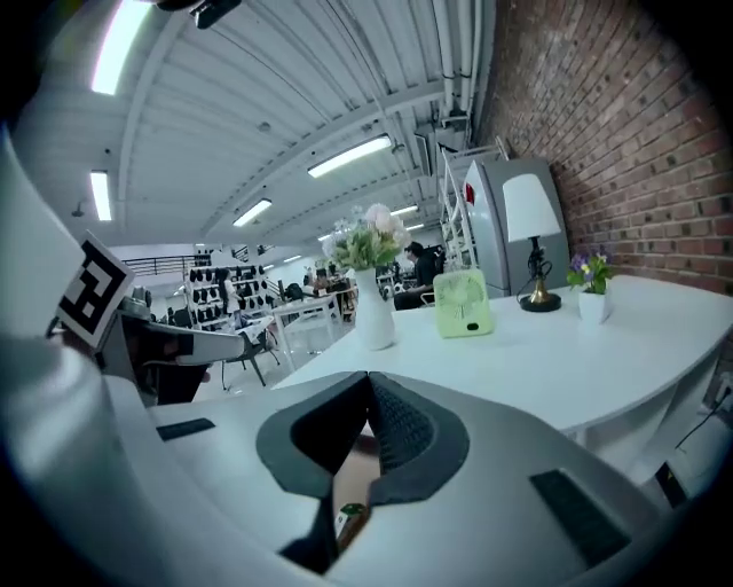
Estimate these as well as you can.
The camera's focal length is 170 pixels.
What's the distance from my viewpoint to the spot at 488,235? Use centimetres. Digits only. 99
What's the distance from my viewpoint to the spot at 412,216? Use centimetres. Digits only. 387
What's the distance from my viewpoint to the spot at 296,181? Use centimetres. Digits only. 269
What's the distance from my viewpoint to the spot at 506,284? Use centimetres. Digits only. 90
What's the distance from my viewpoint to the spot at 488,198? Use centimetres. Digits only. 86
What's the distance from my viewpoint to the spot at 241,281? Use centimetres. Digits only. 369
